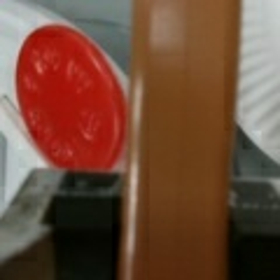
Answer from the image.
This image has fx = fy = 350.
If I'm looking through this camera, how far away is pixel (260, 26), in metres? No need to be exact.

0.19 metres.

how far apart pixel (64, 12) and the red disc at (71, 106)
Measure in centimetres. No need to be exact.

15 centimetres.

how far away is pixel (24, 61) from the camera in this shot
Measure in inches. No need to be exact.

6 inches.

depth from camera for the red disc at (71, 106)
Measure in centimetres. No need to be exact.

14 centimetres.

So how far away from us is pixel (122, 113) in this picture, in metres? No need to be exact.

0.13 metres.

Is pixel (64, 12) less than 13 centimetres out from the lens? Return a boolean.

False

